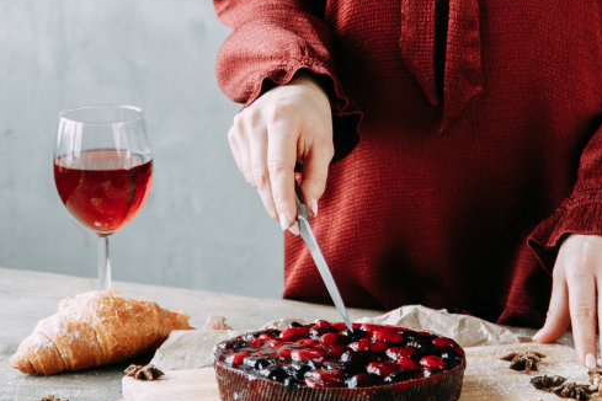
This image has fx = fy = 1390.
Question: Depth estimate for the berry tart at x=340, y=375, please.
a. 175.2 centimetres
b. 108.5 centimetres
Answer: b

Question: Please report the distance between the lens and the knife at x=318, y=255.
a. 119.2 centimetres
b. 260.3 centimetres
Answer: a

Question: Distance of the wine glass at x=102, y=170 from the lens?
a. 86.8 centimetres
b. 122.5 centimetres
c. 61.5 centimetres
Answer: b

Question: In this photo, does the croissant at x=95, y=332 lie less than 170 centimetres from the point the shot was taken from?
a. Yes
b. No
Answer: a

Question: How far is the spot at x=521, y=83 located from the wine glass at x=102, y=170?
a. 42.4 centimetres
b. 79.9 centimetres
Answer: a

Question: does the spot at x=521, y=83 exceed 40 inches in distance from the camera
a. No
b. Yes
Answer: b

